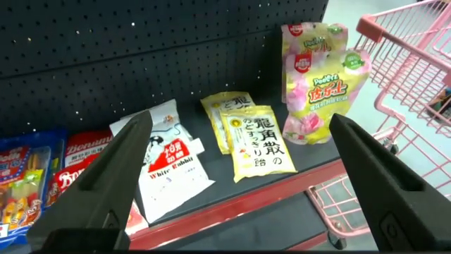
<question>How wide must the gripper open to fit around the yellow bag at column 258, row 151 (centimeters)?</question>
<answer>11.9 cm</answer>
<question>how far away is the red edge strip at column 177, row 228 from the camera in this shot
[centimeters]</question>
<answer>41.7 cm</answer>
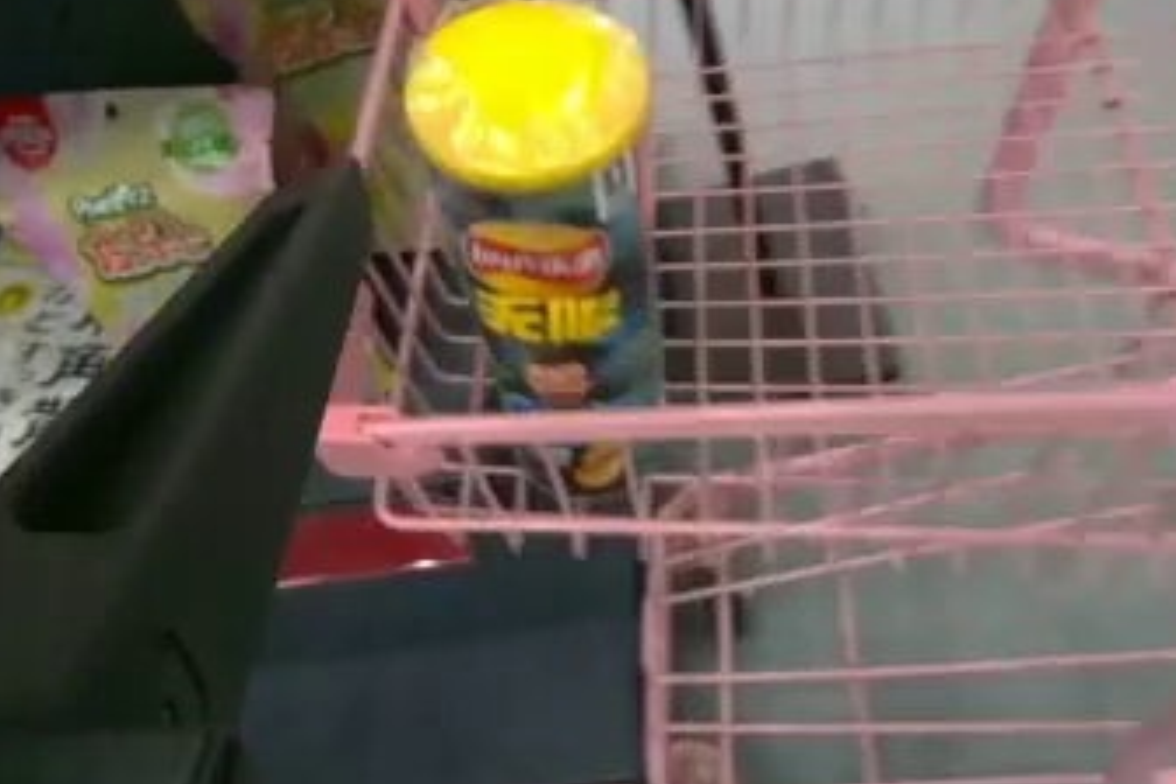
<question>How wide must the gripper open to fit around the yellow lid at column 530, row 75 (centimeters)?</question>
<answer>6.8 cm</answer>
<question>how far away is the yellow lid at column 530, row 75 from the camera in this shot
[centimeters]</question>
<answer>32.0 cm</answer>
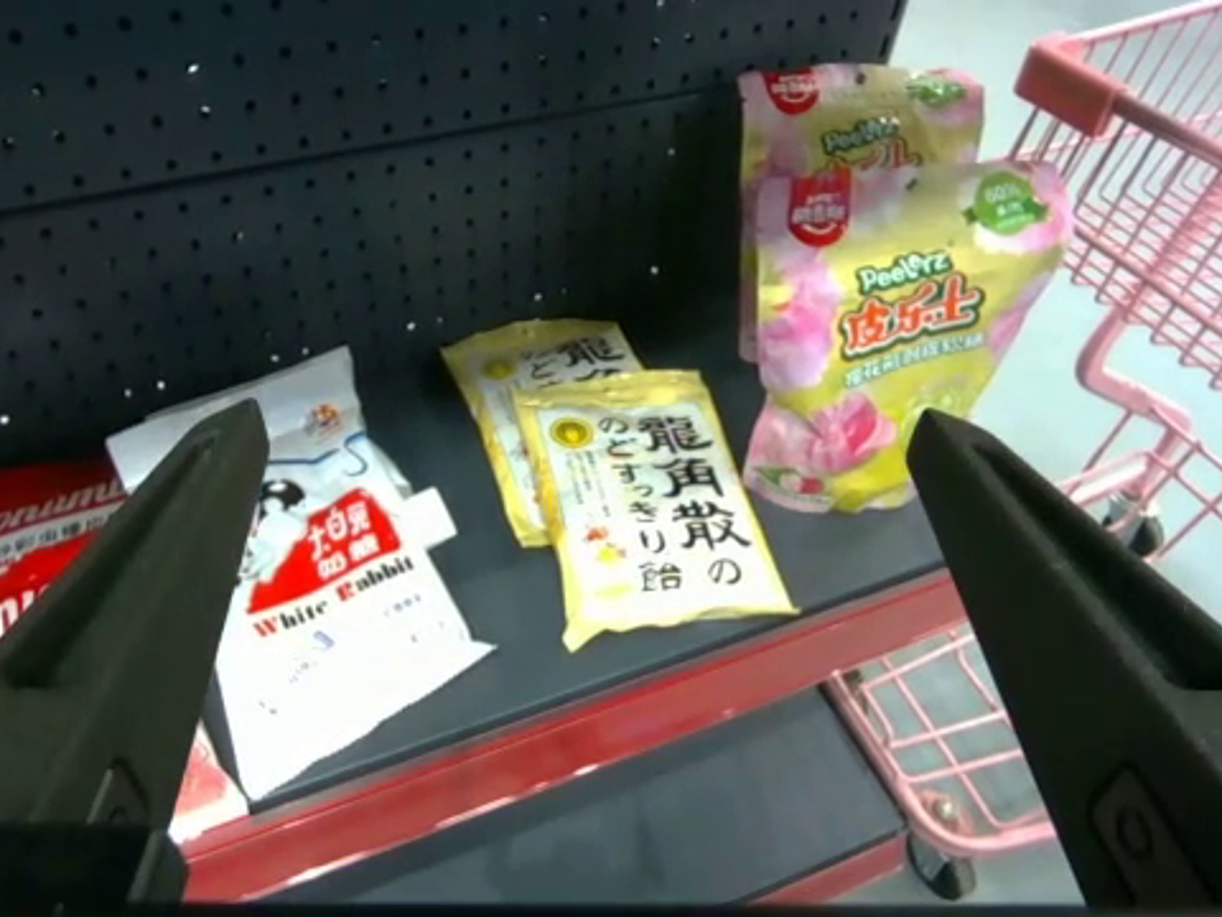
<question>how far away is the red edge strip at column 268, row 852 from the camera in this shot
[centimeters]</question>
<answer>39.8 cm</answer>
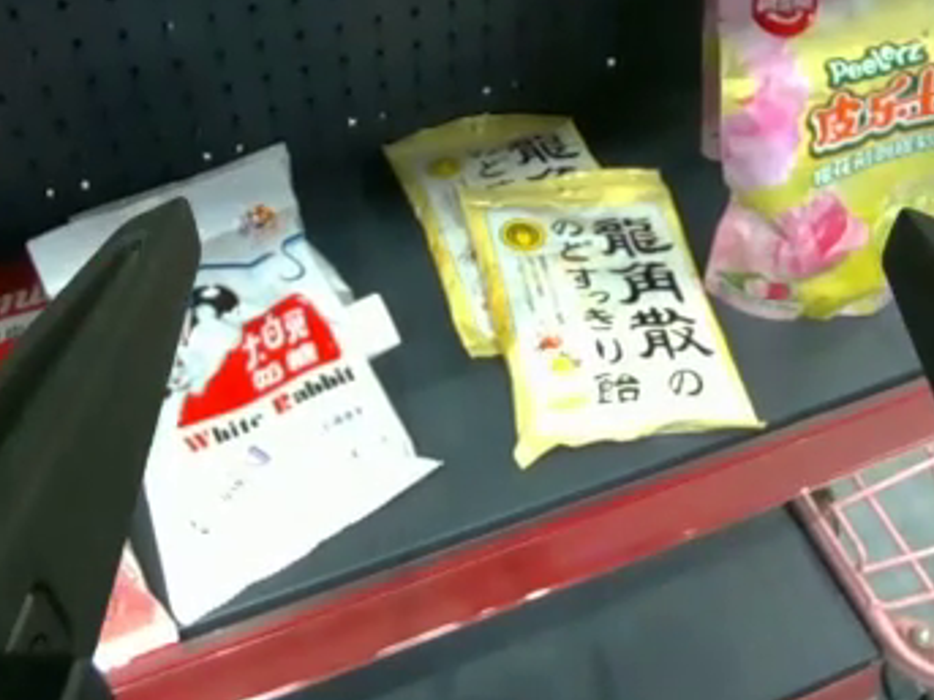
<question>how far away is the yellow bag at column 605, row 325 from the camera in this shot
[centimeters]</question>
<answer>48.4 cm</answer>
